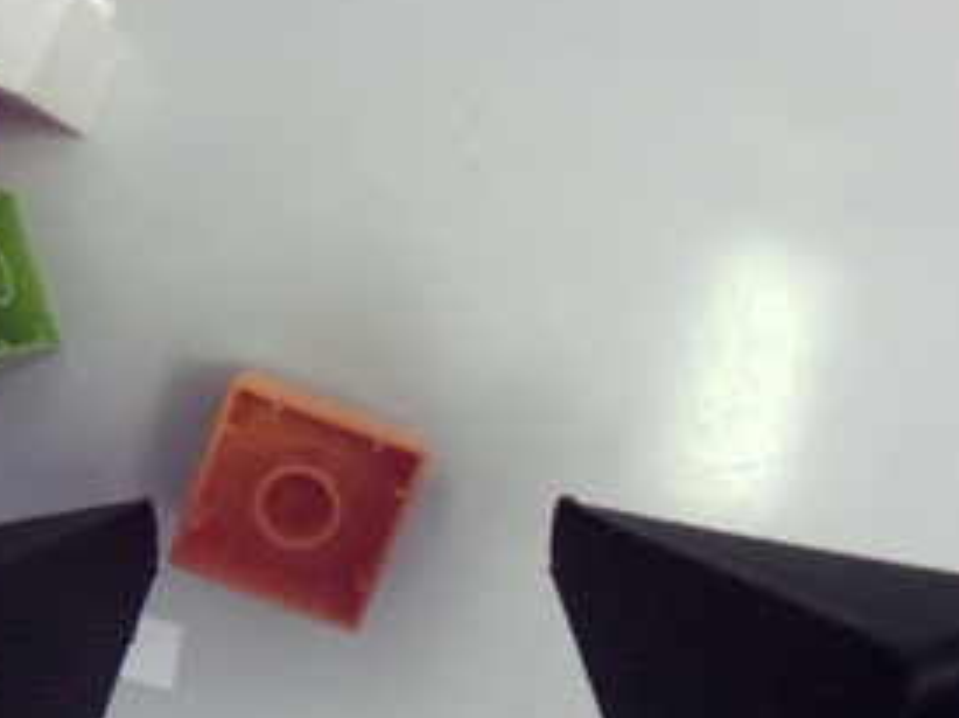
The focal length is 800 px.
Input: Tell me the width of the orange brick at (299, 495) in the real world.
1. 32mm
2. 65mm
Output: 1.
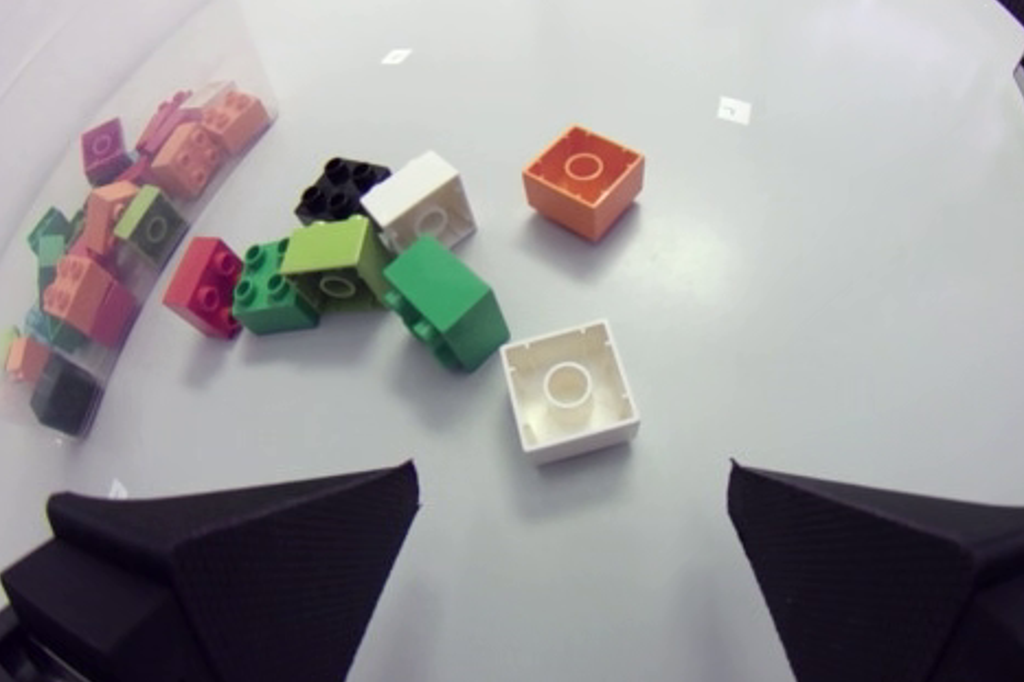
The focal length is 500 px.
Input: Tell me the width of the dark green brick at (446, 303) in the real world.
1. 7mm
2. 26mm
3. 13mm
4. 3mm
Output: 2.
